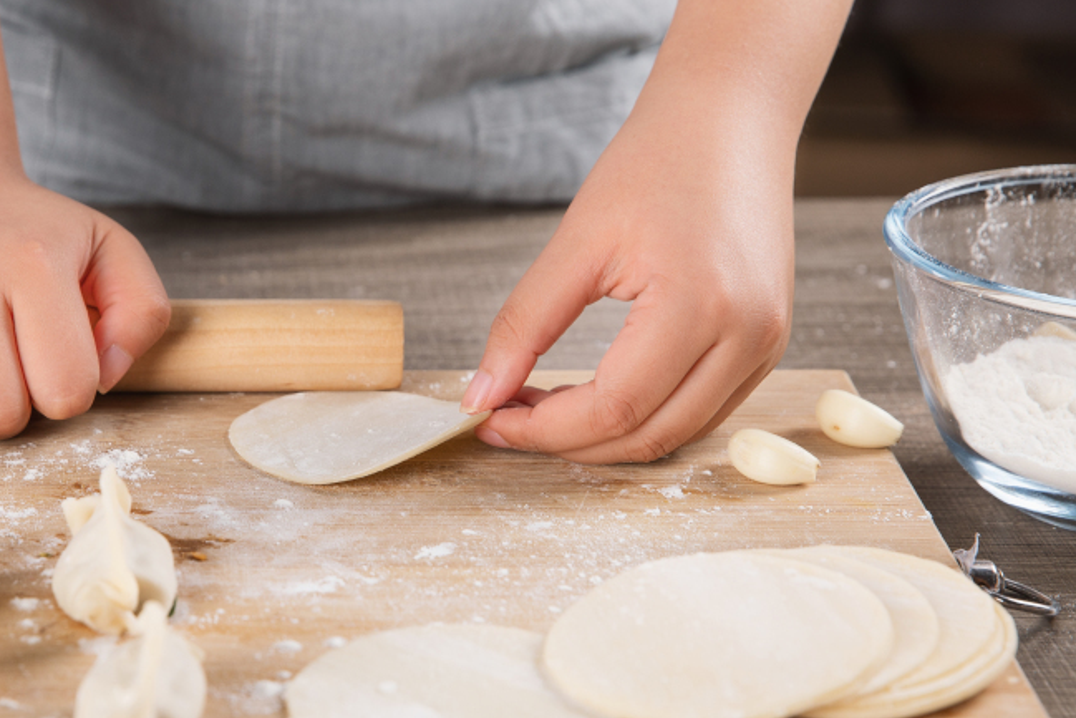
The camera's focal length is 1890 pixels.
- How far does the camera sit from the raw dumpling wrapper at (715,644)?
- 0.505 m.
